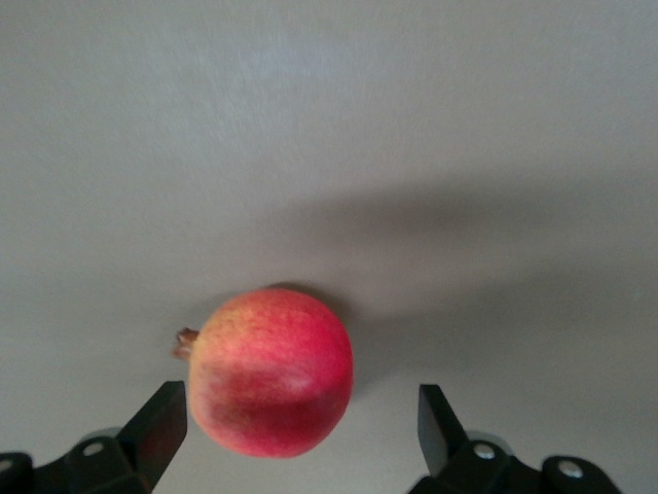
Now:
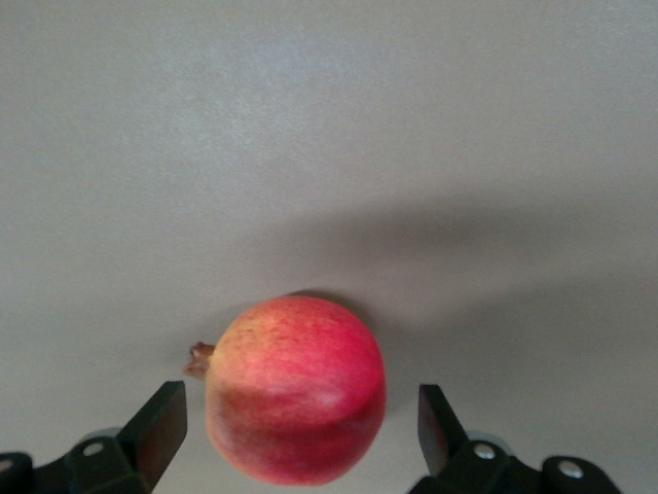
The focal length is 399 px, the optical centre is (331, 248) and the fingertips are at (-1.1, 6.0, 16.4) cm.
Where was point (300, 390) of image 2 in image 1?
[272, 375]
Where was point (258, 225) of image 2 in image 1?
[243, 220]
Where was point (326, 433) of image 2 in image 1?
[294, 413]
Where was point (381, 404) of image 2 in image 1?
[348, 388]
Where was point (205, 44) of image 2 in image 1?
[194, 50]
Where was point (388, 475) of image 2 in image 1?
[356, 450]
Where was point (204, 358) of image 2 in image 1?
[188, 343]
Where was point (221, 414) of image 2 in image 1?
[202, 394]
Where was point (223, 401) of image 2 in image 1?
[204, 383]
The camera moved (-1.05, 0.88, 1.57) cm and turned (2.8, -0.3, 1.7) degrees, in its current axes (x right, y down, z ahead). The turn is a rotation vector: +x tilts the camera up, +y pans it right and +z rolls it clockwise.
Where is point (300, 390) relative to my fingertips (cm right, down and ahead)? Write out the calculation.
Same point in image 1: (272, 375)
Lens distortion: small
Without the rotation = (272, 375) rotated by (-2.8, 0.3, -1.7) degrees = (277, 398)
Parallax in x = 277 - 300 = -23 px
Pixels from centre = 277 - 331 = -54 px
Depth = (focal length * move right - pixels from centre * move ahead) / parallax = (399 * (-1.05) - (-54) * 1.57) / (-23) = (-418.95 - (-84.78)) / (-23) = -334.17 / (-23) = 14.5 cm
Right of the camera = (x - centre x) * depth / focal length = (300 - 331) * 14.5 / 399 = -1.1 cm
Down from the camera = (y - centre y) * depth / focal length = (390 - 248) * 14.5 / 399 = 5.2 cm
From the fingertips = (right, down, depth) - fingertips = (-1.1, 5.2, 14.5) - (-1.1, 6.0, 16.4) = (0.0, -0.8, -1.9) cm
If I closed now, would that point be between the fingertips? maybe
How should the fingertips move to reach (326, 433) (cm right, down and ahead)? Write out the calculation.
Same point in image 1: (294, 413)
Lens distortion: small
Without the rotation = (294, 413) rotated by (-2.8, 0.3, -1.7) degrees = (301, 437)
Parallax in x = 301 - 326 = -25 px
Pixels from centre = 301 - 331 = -30 px
Depth = (focal length * move right - pixels from centre * move ahead) / parallax = (399 * (-1.05) - (-30) * 1.57) / (-25) = (-418.95 - (-47.1)) / (-25) = -371.85 / (-25) = 14.9 cm
Right of the camera = (x - centre x) * depth / focal length = (326 - 331) * 14.9 / 399 = -0.2 cm
Down from the camera = (y - centre y) * depth / focal length = (433 - 248) * 14.9 / 399 = 6.9 cm
From the fingertips = (right, down, depth) - fingertips = (-0.2, 6.9, 14.9) - (-1.1, 6.0, 16.4) = (0.9, 0.9, -1.5) cm
If I closed now, would that point be between the fingertips? yes
